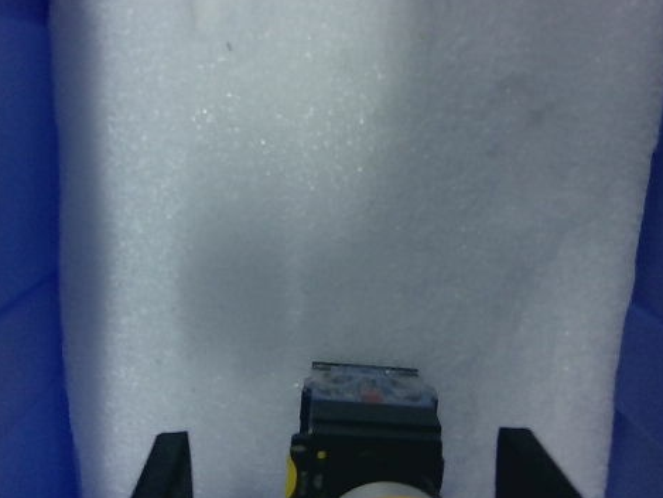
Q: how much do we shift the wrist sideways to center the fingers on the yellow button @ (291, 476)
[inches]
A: left: 0.5
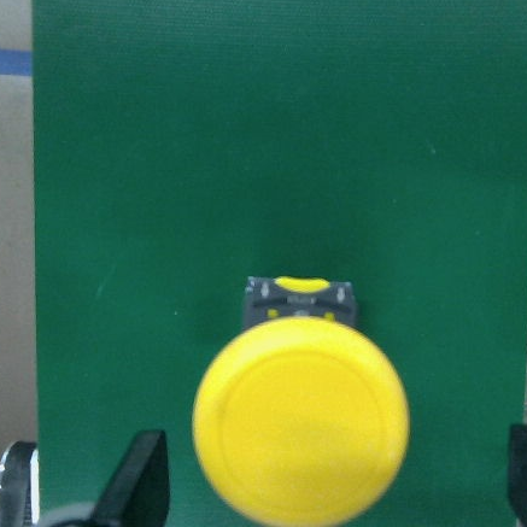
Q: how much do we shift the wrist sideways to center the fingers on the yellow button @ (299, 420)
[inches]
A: left: 0.4
